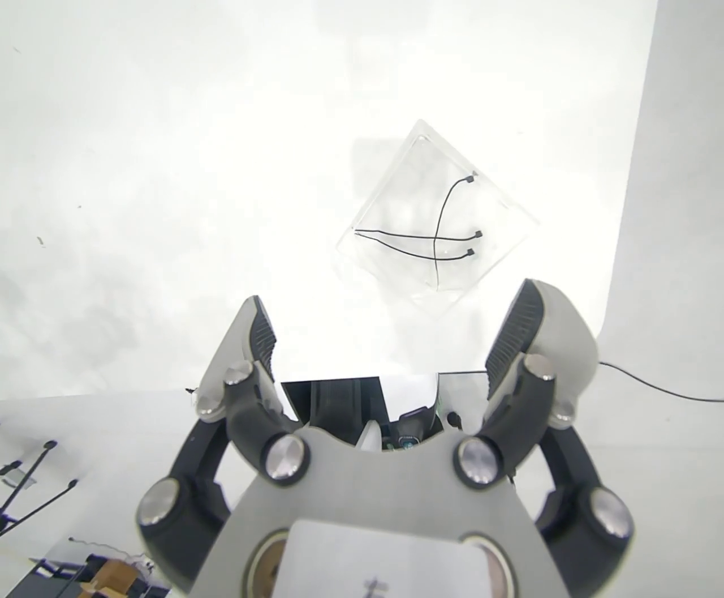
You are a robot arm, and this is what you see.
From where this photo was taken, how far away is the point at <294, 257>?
about 22.5 centimeters
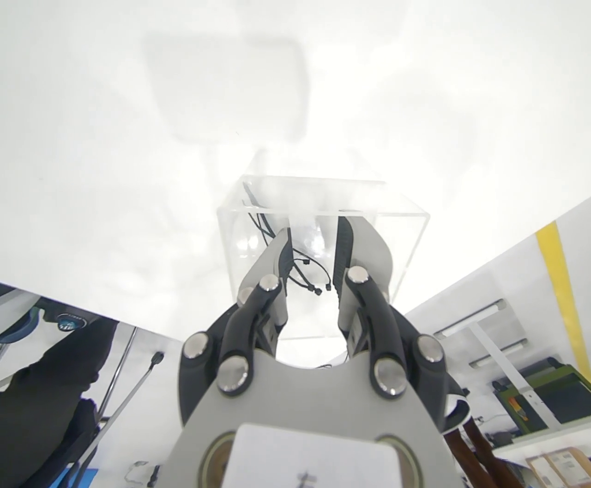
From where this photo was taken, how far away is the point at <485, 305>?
about 134.0 centimeters
